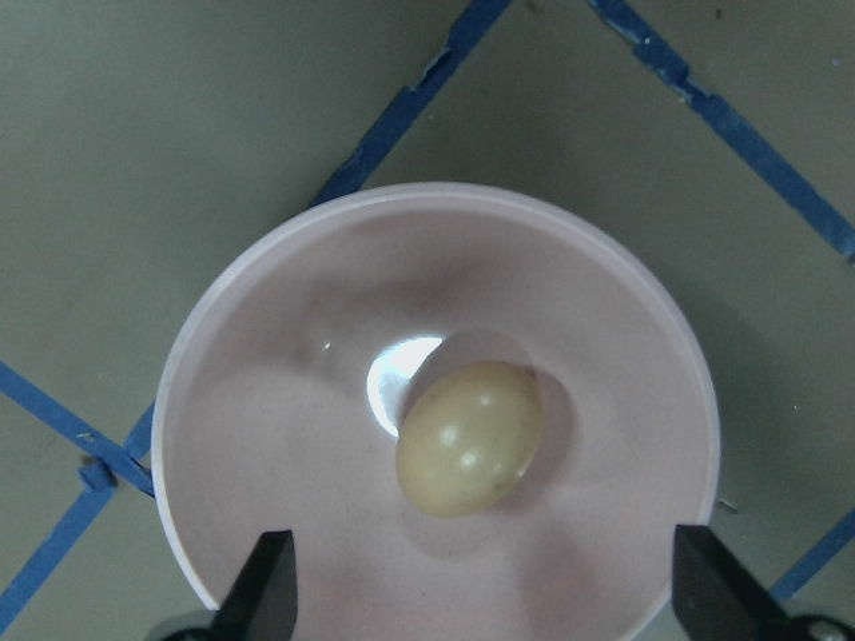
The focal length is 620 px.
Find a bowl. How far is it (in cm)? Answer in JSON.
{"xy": [388, 287], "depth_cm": 20.7}
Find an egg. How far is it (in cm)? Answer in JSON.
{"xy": [473, 430], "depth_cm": 19.2}
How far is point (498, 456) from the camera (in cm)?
19.4
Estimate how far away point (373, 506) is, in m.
0.225
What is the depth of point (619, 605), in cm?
18.0
